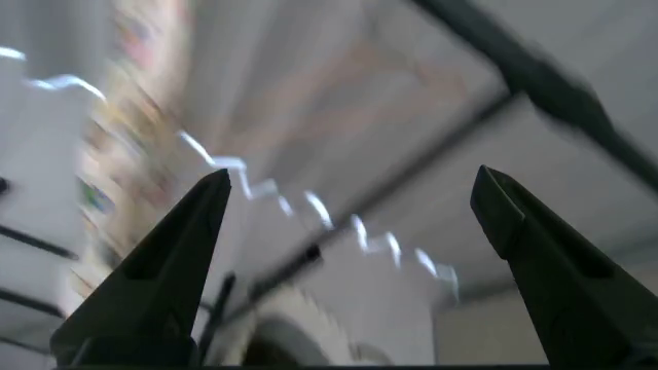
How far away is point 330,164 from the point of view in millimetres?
1229

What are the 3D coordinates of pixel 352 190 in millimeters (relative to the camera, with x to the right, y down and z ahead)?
(107, 20, 1339)

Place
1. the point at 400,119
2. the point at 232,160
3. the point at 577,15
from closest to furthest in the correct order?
the point at 577,15
the point at 400,119
the point at 232,160

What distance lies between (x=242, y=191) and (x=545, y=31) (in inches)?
43.93

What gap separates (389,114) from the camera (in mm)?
998

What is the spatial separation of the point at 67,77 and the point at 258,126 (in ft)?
2.337

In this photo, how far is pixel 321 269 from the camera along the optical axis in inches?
55.15

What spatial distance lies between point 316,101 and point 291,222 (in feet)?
1.936

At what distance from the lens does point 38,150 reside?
1.068 meters

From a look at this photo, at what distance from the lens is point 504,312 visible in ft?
4.345

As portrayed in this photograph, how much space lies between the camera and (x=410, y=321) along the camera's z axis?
5.045ft

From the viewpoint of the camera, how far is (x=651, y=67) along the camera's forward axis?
0.819 m

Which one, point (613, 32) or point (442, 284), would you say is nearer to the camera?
point (613, 32)

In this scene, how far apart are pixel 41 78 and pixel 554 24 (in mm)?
1580

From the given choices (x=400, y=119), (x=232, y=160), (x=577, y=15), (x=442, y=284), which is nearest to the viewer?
(x=577, y=15)

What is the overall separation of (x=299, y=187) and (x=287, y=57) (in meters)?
0.581

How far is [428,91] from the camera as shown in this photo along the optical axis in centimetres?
92.8

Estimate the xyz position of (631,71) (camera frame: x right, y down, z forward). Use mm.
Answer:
(783, -291, 837)

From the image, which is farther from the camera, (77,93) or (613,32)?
(77,93)

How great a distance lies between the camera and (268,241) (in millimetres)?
1336

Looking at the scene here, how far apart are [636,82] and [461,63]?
466 millimetres

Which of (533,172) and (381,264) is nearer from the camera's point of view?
(533,172)

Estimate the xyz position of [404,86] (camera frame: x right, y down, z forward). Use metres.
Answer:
(0.219, -0.274, 0.922)
